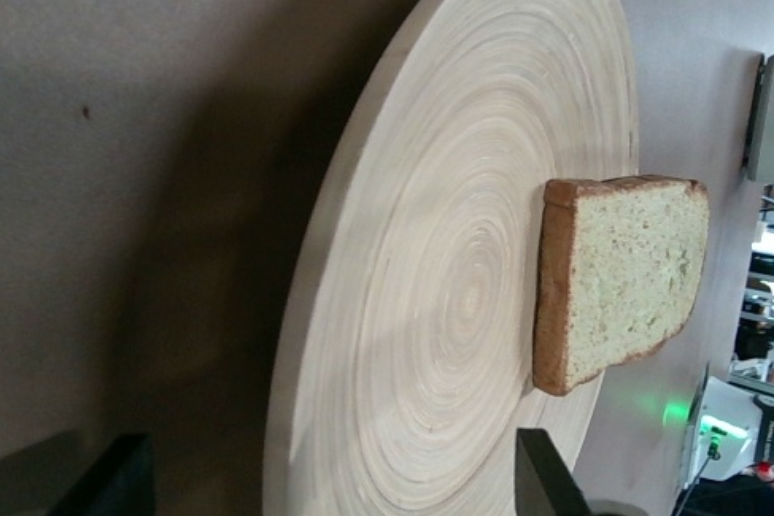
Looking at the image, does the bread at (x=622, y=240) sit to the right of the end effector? yep
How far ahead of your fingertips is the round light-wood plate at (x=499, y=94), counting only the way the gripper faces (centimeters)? 9.1
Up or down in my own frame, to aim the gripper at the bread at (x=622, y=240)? up
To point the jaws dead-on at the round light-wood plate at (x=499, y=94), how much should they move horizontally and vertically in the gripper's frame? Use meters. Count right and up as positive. [+0.060, +0.102]
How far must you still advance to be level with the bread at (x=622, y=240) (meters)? 0.174
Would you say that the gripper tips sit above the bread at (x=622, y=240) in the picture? nope
